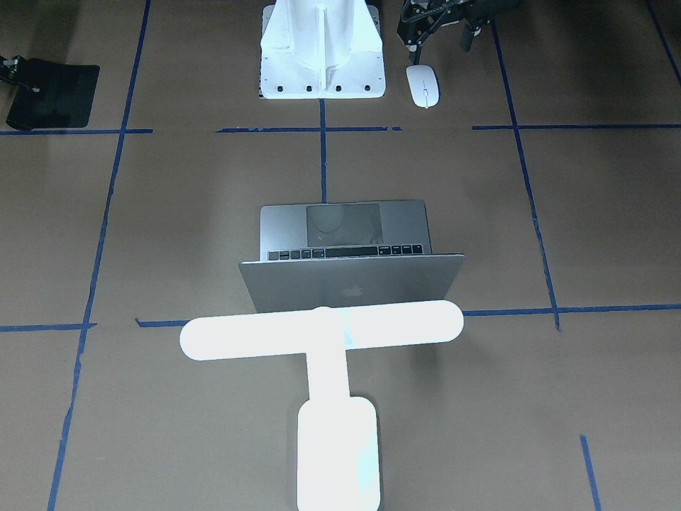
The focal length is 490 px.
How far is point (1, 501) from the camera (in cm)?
70.6
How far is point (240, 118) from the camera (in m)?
1.004
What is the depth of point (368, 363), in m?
0.807
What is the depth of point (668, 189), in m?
0.973
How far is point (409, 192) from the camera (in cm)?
94.3
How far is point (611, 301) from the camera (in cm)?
87.2
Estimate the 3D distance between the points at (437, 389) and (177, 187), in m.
0.601
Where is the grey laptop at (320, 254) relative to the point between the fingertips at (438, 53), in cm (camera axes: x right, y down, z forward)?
-19.3, 31.5, 10.0
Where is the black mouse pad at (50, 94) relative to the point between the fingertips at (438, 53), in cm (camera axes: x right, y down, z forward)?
-75.8, -1.3, 23.0
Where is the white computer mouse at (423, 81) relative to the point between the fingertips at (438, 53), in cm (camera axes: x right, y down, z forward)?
0.9, -4.9, 25.6
